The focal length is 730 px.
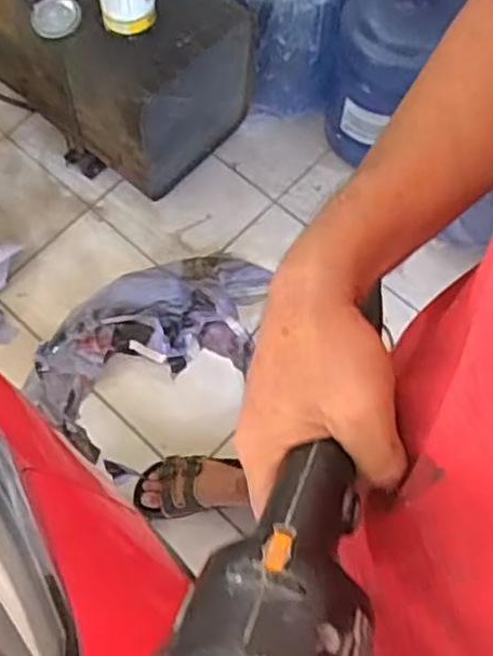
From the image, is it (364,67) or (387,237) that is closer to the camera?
(387,237)

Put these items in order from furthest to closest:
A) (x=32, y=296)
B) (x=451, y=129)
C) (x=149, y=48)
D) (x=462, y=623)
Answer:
1. (x=32, y=296)
2. (x=149, y=48)
3. (x=451, y=129)
4. (x=462, y=623)

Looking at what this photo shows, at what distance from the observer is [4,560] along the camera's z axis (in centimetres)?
45.6

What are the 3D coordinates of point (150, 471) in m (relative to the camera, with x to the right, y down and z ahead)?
(-0.185, 0.274, 1.363)

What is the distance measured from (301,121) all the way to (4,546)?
1.405 meters

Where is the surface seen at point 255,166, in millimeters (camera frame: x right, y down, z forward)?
(16, -365, 1668)

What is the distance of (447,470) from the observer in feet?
1.057

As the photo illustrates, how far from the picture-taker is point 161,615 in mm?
642

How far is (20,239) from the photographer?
5.084ft

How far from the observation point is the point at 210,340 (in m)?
1.487

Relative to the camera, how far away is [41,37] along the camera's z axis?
1294 millimetres

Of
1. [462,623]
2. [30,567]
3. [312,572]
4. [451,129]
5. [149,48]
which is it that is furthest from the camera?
[149,48]

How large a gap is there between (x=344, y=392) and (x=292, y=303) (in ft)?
0.169

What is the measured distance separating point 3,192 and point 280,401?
55.08 inches

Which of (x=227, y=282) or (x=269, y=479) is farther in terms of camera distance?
(x=227, y=282)

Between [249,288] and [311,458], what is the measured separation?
1.219m

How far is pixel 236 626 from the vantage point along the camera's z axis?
292 millimetres

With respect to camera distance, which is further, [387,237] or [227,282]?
[227,282]

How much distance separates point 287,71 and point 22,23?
21.66 inches

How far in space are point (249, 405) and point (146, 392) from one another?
3.615 ft

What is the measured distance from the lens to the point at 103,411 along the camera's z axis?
4.656ft

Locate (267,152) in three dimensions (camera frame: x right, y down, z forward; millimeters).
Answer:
(43, -399, 1679)

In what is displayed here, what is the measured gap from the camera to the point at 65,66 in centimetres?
125.4
